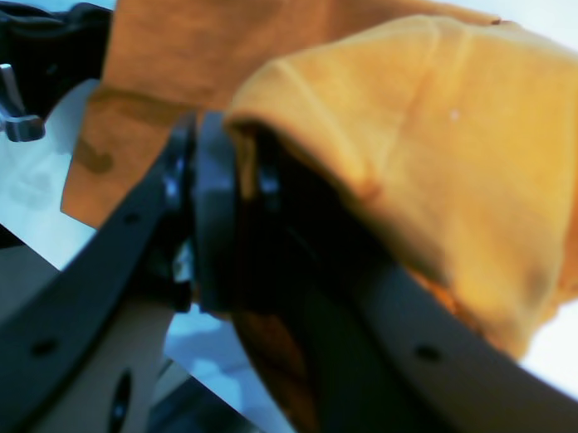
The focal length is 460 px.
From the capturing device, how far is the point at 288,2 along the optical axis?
0.709 feet

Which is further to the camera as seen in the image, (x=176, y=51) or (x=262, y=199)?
(x=176, y=51)

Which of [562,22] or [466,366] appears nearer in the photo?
[466,366]

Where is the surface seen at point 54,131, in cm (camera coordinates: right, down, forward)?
(-16.5, -6.0, 29.9)

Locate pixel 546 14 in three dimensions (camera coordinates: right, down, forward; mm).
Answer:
(113, -90, 211)

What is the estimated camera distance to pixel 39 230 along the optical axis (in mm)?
314

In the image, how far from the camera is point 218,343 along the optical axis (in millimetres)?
279

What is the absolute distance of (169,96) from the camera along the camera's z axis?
0.771 feet

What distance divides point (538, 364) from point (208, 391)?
0.591ft

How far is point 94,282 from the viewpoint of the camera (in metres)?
0.07

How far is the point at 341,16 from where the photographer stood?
0.714 feet

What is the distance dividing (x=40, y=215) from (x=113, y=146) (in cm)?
11.0

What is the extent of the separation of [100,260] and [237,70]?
178 mm

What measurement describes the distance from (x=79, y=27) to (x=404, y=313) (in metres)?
0.23

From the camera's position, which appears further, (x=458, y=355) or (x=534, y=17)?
(x=534, y=17)

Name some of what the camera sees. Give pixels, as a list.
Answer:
- t-shirt (448, 139)

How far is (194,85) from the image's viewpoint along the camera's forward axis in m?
0.23

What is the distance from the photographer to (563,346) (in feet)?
0.75
